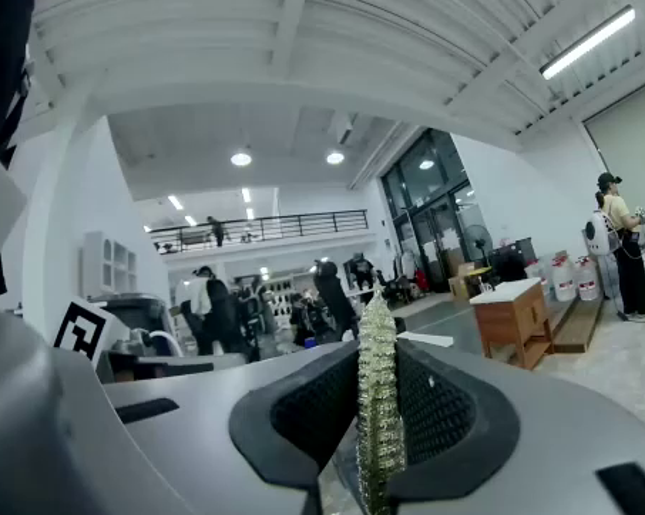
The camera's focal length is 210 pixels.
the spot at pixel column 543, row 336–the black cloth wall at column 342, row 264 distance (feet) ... Black cloth wall not visible
scrubber (x, y) ... column 378, row 423
